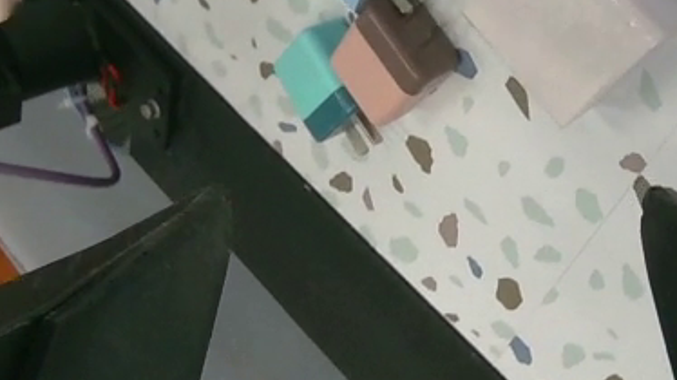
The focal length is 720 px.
how far away is the white plug at x=574, y=6 from the camera in this shot
Report lengths in centimeters. Format: JSON
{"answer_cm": 22.3}
left or right for the white plug at x=574, y=6
Format: JSON
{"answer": "right"}
